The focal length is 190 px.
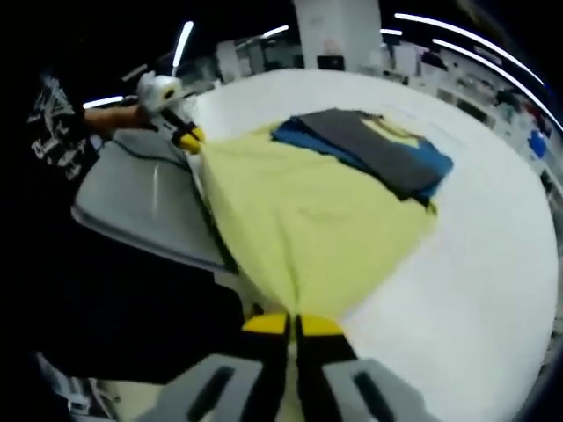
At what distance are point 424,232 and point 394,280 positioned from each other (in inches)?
2.69

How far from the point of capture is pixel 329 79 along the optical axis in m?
0.744

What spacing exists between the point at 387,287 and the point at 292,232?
0.336 feet

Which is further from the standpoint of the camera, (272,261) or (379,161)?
(379,161)

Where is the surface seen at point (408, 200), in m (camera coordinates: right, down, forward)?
(0.145, -0.033, 0.189)

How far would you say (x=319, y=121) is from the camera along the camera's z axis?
332mm

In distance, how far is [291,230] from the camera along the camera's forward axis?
0.543 feet

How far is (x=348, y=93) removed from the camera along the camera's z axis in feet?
1.715

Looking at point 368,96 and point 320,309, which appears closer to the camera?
point 320,309

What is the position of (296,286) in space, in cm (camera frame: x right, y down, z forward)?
(0.5, 4.2, 13.0)

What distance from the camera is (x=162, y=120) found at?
24.3cm

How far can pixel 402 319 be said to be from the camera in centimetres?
12.5

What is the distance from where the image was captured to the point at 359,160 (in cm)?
24.5

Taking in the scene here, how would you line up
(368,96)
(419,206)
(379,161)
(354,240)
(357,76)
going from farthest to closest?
(357,76)
(368,96)
(379,161)
(419,206)
(354,240)

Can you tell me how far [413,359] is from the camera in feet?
0.330

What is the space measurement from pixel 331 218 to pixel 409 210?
3.83 inches

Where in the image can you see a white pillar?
(339, 35)

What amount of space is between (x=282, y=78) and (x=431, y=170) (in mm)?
1149
